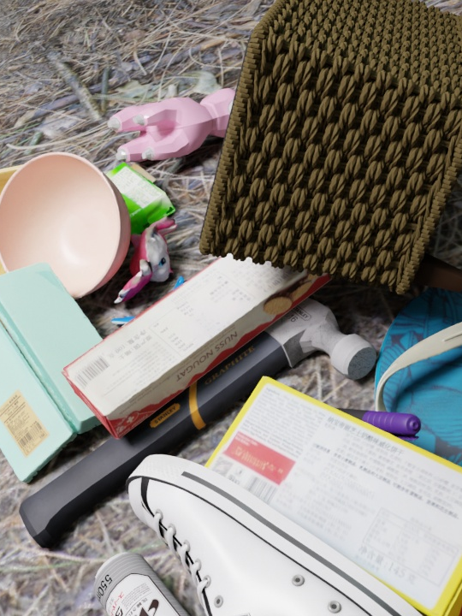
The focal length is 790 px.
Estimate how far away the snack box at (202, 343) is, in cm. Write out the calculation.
Endpoints: (110, 433), (328, 275)
Physical size ≈ 23.6 cm
Size in pixels = √((328 - 110)² + (433 - 275)²) = 269 px
Depth = focal length · physical size / size in pixels = 790 · 23.6 / 269 = 69.3 cm
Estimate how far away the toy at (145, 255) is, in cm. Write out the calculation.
Endpoints: (170, 217), (115, 304)
Physical size ≈ 10.7 cm
Size in pixels = √((170 - 115)² + (304 - 217)²) = 103 px
Depth = focal length · physical size / size in pixels = 790 · 10.7 / 103 = 82.1 cm
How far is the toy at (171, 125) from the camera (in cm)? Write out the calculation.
Endpoints: (107, 123), (233, 101)
Physical size ≈ 15.5 cm
Size in pixels = √((233 - 107)² + (123 - 101)²) = 128 px
Depth = focal length · physical size / size in pixels = 790 · 15.5 / 128 = 95.7 cm
